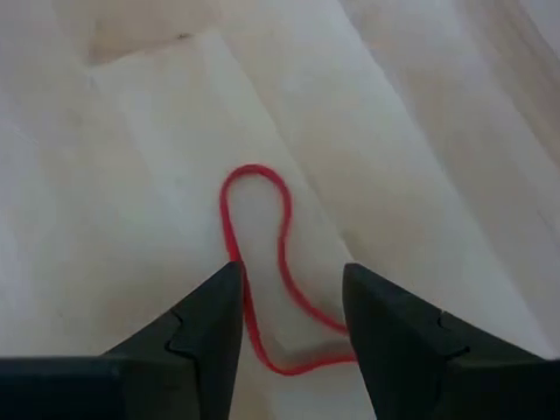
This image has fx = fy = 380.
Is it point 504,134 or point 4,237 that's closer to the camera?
Point 4,237 is closest.
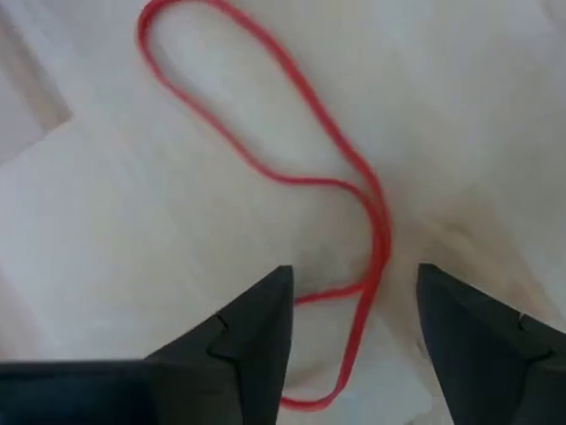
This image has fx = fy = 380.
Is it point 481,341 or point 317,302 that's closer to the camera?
Point 481,341 is closest.
